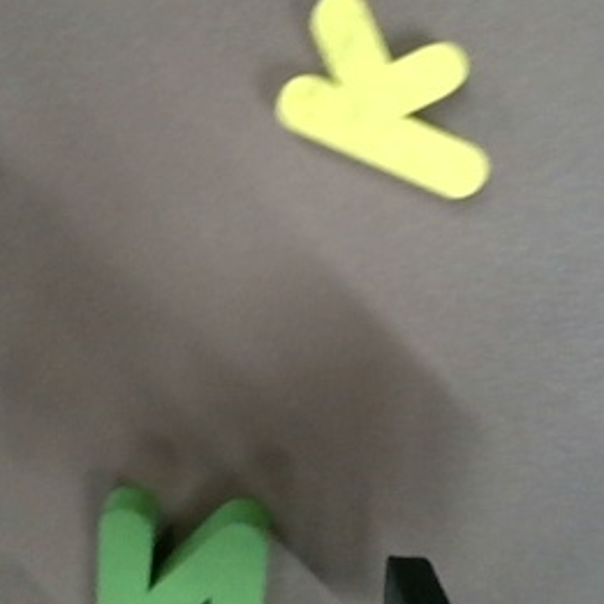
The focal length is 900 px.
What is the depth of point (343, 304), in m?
0.151
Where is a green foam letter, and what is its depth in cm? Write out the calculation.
Pixel: (218, 570)
Opposite edges: (97, 574), (265, 591)
Apparent size = √((265 - 97)² + (591 - 574)²) = 169 px
True size ≈ 3.0 cm
Distance from the camera = focal length × true size / apparent size = 900 × 3.0 / 169 = 16.0 cm
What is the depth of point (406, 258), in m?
0.148
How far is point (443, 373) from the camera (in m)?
0.152
